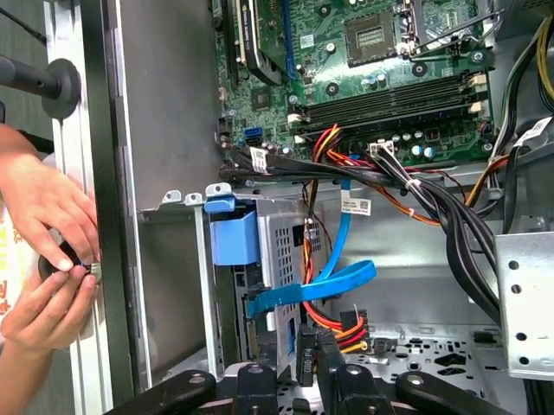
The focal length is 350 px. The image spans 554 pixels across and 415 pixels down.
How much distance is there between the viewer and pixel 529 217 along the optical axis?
0.20 metres

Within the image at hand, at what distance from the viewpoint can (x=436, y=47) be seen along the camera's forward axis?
0.28 m

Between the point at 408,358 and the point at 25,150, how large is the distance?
1.843 ft

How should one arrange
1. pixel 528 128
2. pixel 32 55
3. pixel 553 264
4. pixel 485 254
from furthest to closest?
1. pixel 32 55
2. pixel 528 128
3. pixel 485 254
4. pixel 553 264

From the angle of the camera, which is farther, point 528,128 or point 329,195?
point 329,195

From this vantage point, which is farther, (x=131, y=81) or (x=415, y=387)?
(x=131, y=81)

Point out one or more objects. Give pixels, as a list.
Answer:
- flat blue wire (334, 281)

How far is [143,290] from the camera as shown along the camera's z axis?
8.38 inches

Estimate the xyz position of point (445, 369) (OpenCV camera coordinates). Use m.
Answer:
(0.119, 0.112, 0.239)

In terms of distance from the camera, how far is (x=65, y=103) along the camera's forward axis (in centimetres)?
46.9

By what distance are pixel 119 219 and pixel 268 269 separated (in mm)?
97

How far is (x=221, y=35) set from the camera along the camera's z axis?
0.36 m

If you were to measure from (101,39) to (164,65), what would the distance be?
0.07 m

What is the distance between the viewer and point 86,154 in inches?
18.37

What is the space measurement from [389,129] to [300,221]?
4.31 inches

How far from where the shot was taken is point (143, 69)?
0.831ft

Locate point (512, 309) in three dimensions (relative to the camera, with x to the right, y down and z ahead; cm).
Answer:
(10.0, 4.2, 14.3)

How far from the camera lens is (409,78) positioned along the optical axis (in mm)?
290
